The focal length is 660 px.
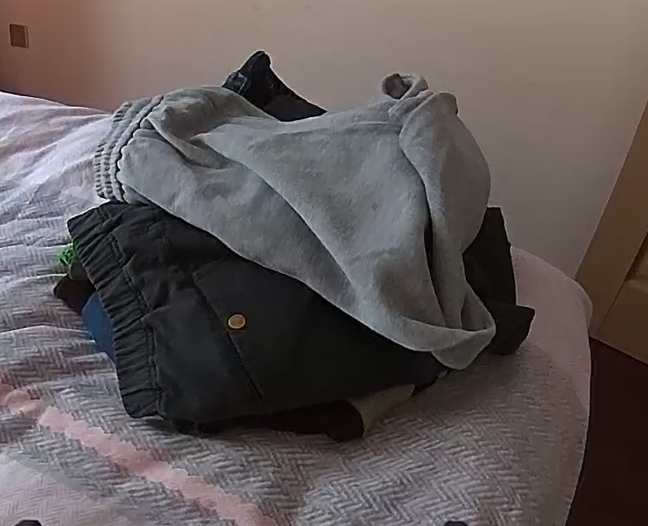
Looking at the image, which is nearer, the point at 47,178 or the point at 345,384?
the point at 345,384

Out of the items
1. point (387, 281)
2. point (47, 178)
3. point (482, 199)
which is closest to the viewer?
point (387, 281)

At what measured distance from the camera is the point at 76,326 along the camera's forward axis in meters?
0.67

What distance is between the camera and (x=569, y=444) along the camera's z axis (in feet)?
2.11

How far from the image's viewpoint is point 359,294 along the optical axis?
0.53 m

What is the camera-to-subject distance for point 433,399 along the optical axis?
623mm

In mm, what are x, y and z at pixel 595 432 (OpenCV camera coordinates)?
(647, 373, 1409)

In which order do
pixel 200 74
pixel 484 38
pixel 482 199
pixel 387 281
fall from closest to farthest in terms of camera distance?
pixel 387 281 → pixel 482 199 → pixel 484 38 → pixel 200 74

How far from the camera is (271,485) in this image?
54.5 centimetres

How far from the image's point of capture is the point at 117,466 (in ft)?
1.78

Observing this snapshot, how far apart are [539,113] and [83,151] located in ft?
3.64

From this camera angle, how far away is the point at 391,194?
57.7cm

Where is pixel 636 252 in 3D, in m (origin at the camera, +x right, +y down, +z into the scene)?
(0.778, -0.052, 1.500)

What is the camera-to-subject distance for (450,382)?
0.64 m

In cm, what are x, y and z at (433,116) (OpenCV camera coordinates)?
(10.3, -13.8, 59.7)

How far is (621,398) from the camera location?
1507 millimetres

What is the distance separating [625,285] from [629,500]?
542 mm

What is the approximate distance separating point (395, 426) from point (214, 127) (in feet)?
1.21

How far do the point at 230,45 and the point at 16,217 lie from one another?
1.10 metres

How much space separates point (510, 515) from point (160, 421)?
33.1 centimetres

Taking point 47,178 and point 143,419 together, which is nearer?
point 143,419

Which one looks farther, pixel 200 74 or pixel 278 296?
pixel 200 74

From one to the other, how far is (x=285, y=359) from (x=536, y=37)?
3.979 ft
